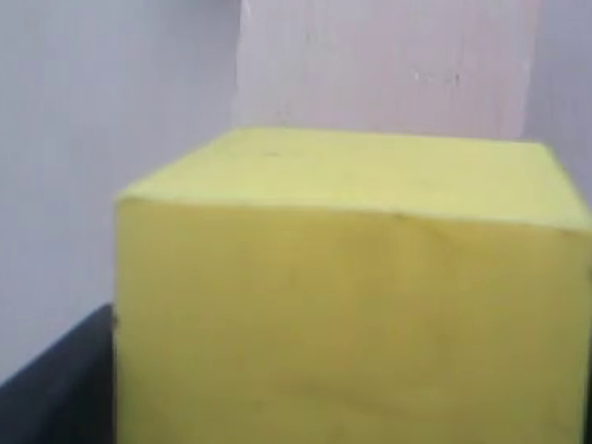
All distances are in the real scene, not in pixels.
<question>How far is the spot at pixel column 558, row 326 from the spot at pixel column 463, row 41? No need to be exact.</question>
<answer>Close to 133 millimeters.</answer>
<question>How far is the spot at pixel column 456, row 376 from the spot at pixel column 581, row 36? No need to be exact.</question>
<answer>Close to 219 millimeters.</answer>
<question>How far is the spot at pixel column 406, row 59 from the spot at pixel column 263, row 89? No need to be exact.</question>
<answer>Close to 39 millimeters.</answer>
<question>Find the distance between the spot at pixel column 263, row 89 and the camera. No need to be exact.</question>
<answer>About 214 millimeters from the camera.</answer>
